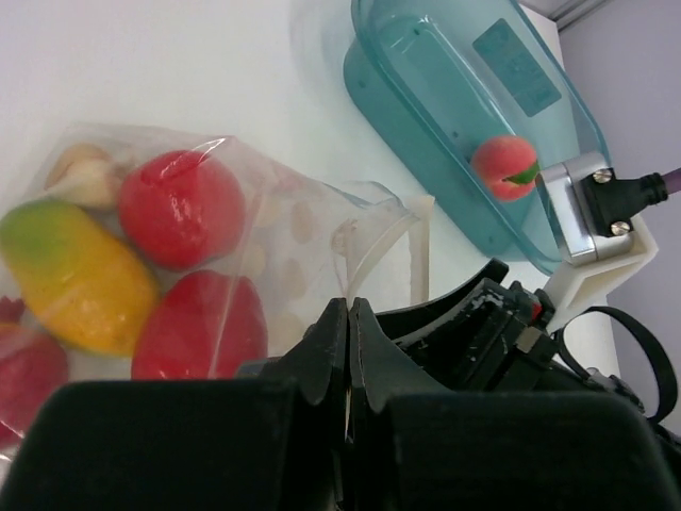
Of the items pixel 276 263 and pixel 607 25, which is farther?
pixel 607 25

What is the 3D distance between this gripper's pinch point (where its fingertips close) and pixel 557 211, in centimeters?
8.9

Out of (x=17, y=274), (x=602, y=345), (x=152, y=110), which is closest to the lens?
(x=17, y=274)

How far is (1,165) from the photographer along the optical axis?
0.27 metres

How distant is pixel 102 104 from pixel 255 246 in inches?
6.04

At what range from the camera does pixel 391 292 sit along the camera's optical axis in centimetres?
40.8

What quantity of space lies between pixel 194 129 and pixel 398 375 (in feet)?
1.04

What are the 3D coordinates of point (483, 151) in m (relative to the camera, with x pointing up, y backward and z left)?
(0.117, -0.465, -0.155)

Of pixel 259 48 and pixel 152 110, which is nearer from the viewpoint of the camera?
pixel 152 110

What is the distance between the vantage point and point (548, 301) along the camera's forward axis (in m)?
0.18

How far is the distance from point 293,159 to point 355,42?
12.5 cm

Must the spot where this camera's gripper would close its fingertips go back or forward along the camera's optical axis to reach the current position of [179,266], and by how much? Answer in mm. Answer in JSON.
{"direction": "forward", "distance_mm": 124}

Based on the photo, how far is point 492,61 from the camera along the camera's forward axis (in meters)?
0.52

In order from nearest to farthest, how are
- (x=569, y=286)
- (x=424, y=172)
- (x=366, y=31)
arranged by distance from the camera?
(x=569, y=286) → (x=366, y=31) → (x=424, y=172)

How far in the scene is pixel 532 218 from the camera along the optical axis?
53.8cm

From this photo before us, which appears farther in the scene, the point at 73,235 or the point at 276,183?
the point at 276,183

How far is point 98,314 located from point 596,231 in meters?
0.25

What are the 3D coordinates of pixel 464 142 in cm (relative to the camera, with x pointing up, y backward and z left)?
(14.1, -51.1, -14.6)

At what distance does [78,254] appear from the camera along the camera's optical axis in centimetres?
23.9

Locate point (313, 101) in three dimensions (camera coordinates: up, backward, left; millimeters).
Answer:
(151, -405, 32)

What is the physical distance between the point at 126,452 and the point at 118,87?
1.160 feet

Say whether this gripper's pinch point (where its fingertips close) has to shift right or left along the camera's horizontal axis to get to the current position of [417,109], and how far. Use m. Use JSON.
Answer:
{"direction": "right", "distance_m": 0.061}

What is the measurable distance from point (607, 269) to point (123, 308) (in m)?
0.25

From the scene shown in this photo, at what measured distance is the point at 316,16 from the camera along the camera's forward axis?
0.43 meters

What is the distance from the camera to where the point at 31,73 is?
0.29 meters

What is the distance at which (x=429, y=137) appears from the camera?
0.38 metres

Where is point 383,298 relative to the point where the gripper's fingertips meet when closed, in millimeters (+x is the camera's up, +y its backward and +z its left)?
(-22, -253, -35)
